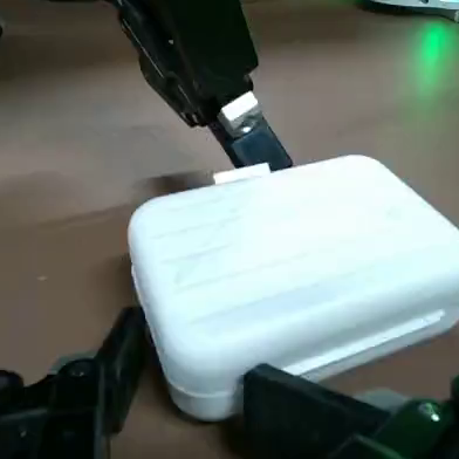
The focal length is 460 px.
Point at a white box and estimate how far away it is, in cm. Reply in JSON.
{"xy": [312, 271], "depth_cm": 13.5}
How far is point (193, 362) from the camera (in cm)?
11.9
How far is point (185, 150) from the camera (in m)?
0.289
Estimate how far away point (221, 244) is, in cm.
14.4
